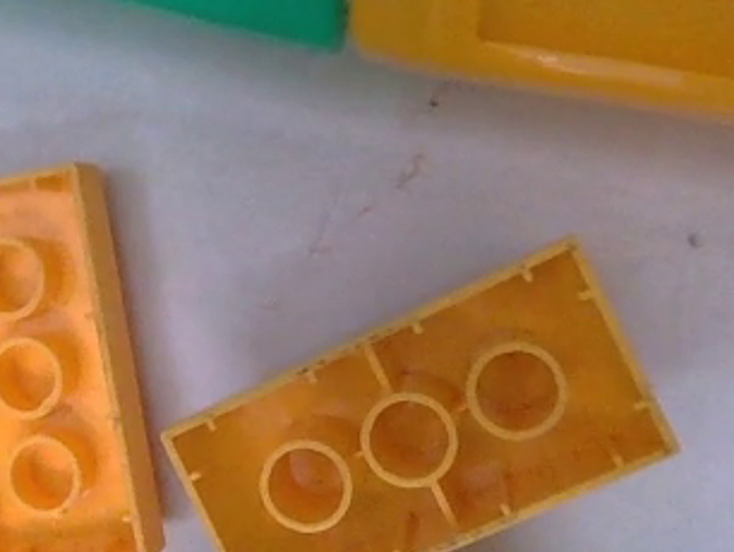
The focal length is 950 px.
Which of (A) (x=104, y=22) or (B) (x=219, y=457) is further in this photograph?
(A) (x=104, y=22)

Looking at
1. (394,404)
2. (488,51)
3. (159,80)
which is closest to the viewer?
(488,51)

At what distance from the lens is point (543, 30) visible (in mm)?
109

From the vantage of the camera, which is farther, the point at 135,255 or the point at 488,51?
the point at 135,255

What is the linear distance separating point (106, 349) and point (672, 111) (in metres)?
0.087

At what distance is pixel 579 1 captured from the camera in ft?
0.347

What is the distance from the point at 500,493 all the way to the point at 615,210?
4.7 cm

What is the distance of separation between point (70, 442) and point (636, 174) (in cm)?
9.7

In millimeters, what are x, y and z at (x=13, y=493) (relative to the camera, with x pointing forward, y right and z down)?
(147, -57, 35)

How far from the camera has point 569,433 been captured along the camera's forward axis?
129 mm

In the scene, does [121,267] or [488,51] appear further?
[121,267]

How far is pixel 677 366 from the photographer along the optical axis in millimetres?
146

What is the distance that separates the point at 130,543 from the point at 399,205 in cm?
6.9

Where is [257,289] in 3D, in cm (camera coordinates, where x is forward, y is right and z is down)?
(15.3, -1.8, 0.2)

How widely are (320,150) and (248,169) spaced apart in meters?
0.012

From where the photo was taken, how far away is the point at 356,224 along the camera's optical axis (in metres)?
0.151

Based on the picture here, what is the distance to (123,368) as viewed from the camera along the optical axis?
0.147 m

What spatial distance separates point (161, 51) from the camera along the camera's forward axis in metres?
0.153

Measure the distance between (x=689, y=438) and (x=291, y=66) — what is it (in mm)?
85

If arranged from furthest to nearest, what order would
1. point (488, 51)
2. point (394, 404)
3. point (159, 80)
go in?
1. point (159, 80)
2. point (394, 404)
3. point (488, 51)

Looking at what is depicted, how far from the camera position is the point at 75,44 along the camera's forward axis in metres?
0.155

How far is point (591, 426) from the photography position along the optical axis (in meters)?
0.128

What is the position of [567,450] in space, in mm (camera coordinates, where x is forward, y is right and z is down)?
(130, 27, 24)
